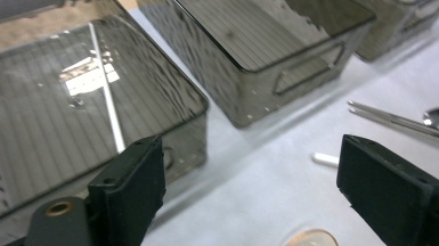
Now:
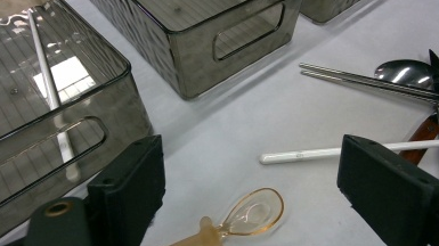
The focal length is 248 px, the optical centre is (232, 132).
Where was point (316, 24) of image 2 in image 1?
[364, 61]
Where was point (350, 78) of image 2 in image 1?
[399, 121]
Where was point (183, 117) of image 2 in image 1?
[235, 146]
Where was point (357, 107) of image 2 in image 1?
[406, 152]
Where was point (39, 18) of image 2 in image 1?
[100, 32]
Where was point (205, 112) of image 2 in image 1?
[257, 142]
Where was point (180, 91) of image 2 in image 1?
[235, 120]
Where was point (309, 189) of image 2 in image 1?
[359, 233]
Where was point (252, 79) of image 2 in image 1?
[302, 112]
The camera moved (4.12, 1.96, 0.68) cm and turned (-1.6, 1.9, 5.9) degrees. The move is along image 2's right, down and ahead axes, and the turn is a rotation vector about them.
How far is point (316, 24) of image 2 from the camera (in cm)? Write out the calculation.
In image 1: (364, 61)
Lens distortion: small
With the camera's turn undone = (364, 61) rotated by (1.6, -1.9, -5.9) degrees = (347, 42)
Parallax in x = 347 - 316 = 31 px
Pixels from centre = 347 - 232 = 115 px
Depth = (focal length · move right - pixels from centre · move ahead) / parallax = (248 · 4.12 - 115 · 0.68) / 31 = (1021.76 - 78.2) / 31 = 943.56 / 31 = 30.4 cm
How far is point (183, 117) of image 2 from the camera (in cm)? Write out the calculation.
In image 1: (235, 146)
Lens distortion: small
With the camera's turn undone = (235, 146) rotated by (1.6, -1.9, -5.9) degrees = (228, 139)
Parallax in x = 228 - 183 = 45 px
Pixels from centre = 228 - 232 = -4 px
Depth = (focal length · move right - pixels from centre · move ahead) / parallax = (248 · 4.12 - (-4) · 0.68) / 45 = (1021.76 - (-2.72)) / 45 = 1024.48 / 45 = 22.8 cm
